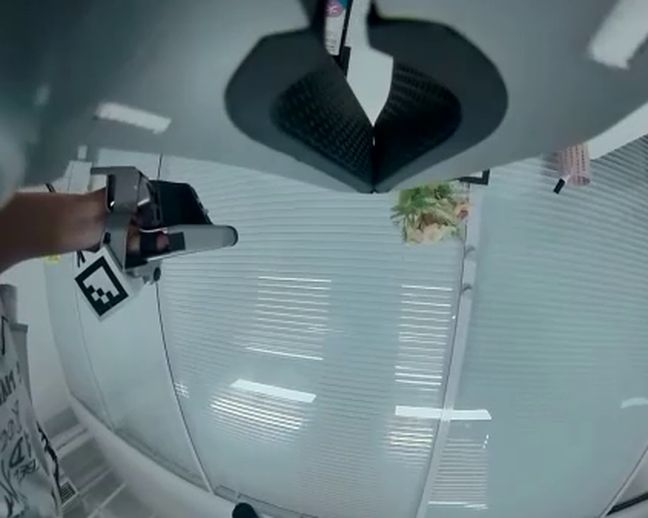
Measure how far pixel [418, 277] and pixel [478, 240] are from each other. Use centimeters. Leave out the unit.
18
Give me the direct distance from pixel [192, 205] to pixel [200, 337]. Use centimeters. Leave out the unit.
69
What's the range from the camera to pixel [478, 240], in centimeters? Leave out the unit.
50
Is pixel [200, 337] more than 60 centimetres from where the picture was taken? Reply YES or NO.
YES
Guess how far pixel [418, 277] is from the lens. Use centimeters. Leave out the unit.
57
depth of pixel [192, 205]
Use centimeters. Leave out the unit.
30
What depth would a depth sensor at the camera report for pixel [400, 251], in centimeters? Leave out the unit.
59
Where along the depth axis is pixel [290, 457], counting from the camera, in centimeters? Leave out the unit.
70
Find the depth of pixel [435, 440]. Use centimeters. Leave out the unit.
53
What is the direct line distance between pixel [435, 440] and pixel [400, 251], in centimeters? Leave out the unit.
61
